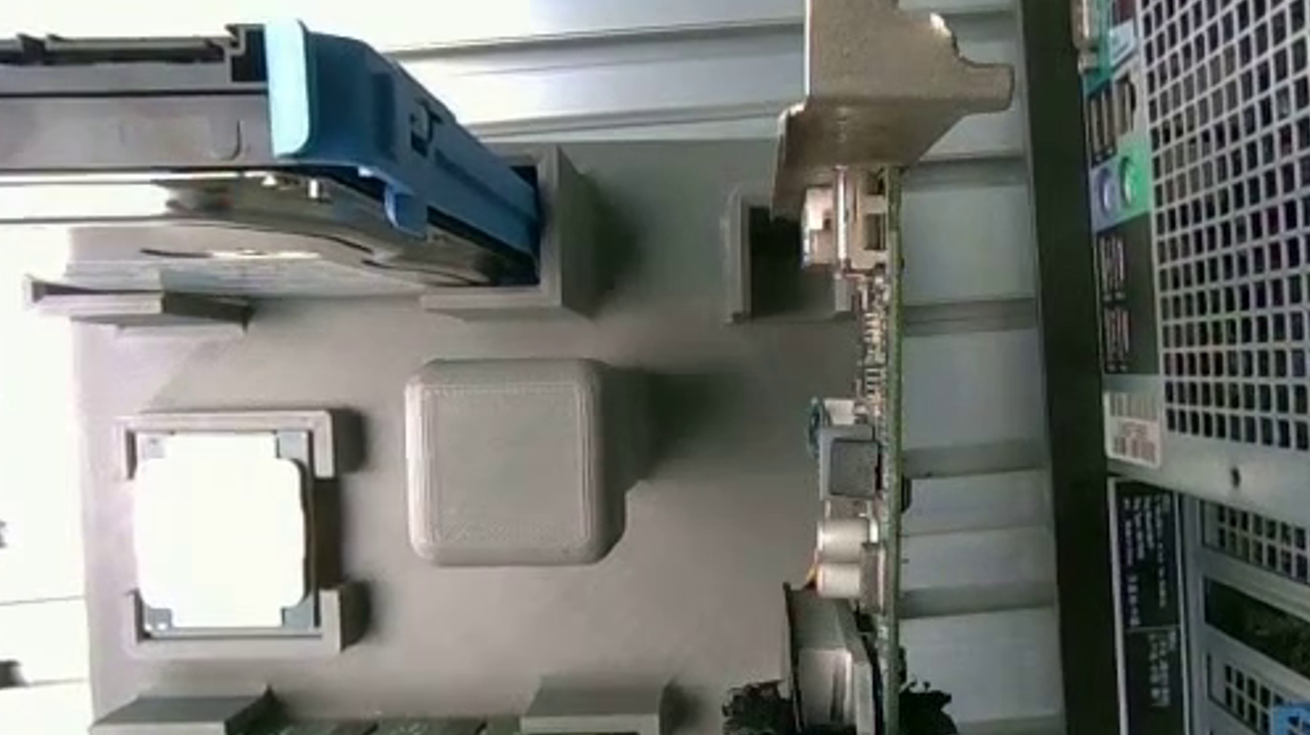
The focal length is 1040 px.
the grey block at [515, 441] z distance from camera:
14 cm.
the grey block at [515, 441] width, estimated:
3 cm.
